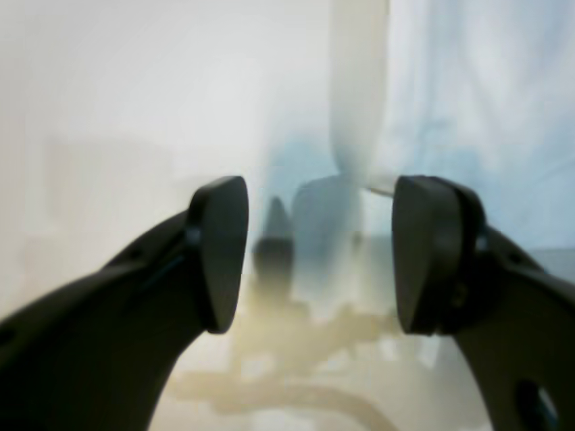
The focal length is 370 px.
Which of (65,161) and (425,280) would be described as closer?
(425,280)

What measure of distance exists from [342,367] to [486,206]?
0.288ft

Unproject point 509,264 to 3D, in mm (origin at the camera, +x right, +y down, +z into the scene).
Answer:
(46, 10, 71)

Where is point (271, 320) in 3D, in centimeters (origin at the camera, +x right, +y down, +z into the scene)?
(-0.6, 4.2, 14.9)

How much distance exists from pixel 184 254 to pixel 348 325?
8.7 centimetres

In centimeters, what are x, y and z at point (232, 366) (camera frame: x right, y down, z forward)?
(-2.1, 6.1, 15.2)

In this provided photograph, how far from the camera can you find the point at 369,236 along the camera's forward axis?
142mm

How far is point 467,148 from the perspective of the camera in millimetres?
135

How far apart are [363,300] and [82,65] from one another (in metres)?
0.133

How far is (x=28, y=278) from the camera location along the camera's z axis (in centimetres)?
15.2

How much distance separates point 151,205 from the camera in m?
0.143

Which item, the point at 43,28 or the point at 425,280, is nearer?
the point at 425,280

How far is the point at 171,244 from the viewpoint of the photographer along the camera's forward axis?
8.7 centimetres

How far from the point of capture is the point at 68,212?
147mm

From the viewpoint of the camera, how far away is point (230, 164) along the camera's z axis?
5.46 inches

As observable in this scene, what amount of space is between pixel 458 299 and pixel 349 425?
3.94 inches

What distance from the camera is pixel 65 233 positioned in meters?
0.148

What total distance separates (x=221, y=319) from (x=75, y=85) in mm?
101

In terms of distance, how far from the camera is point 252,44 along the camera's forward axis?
0.132 metres

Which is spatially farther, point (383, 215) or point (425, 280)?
point (383, 215)

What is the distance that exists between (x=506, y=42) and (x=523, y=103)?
0.024m
